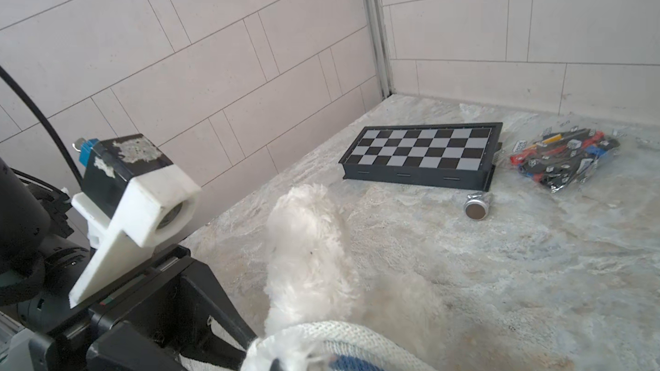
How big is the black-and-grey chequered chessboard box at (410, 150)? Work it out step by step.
Physical size ≈ 24.4 cm
Edges: (349, 147), (494, 156)
Apparent size = √((494 − 349)² + (156 − 147)²) = 145 px
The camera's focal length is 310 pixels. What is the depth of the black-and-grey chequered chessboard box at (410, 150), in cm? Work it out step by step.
Distance from the camera = focal length × physical size ÷ apparent size = 310 × 24.4 ÷ 145 = 52.2 cm
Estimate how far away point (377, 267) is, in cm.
43.5
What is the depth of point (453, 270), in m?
0.39
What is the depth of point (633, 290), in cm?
30.8
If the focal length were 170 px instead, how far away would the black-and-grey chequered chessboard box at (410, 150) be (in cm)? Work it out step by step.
Distance from the camera = focal length × physical size ÷ apparent size = 170 × 24.4 ÷ 145 = 28.6 cm
